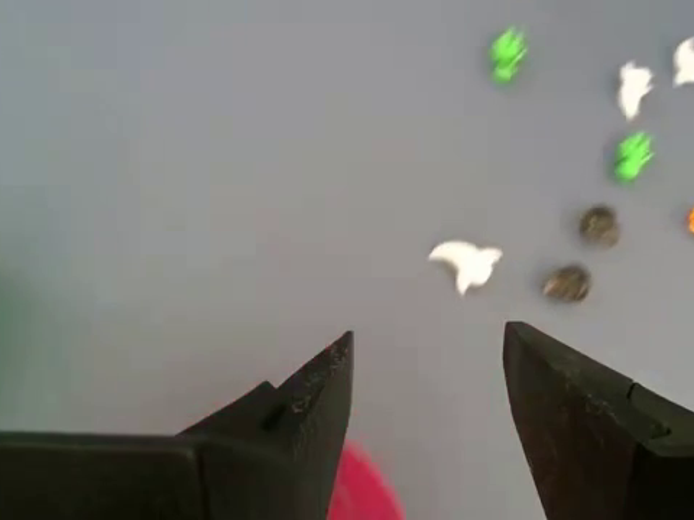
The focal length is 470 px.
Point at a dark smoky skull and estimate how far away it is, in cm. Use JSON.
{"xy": [566, 288], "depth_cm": 25.9}
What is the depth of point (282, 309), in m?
0.226
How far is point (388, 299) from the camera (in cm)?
24.0
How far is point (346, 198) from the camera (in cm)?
24.9
